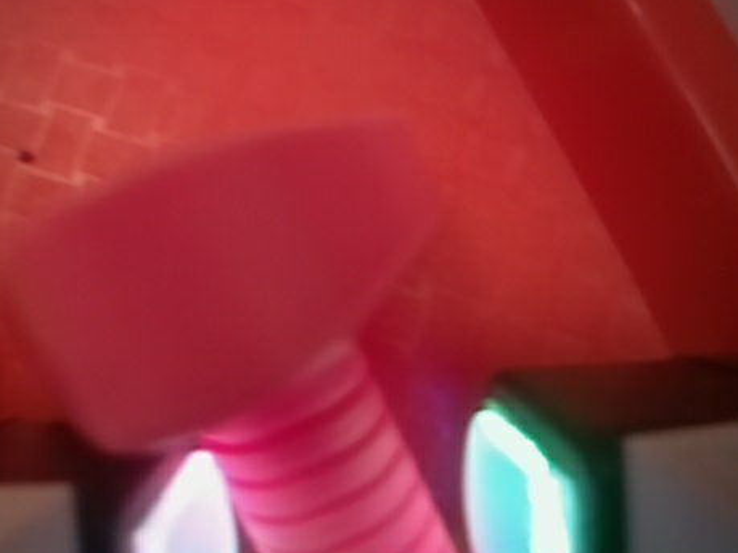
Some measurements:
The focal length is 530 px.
Question: How far does the camera sit from point column 603, row 311?
Answer: roughly 2.9 in

Question: How far back from the lens is point column 438, row 282?
Answer: roughly 2.8 in

Question: How far is point column 679, row 335 away from point column 512, row 129?
Answer: roughly 1.5 in

Question: Depth of point column 679, row 335 from the viewer?
Answer: roughly 2.9 in

Question: In this image, is point column 449, row 240 over 1.2 in away from the camera? (Y/N)
Answer: Y

Question: how far apart point column 571, row 140 and point column 566, row 187
Answer: roughly 0.3 in

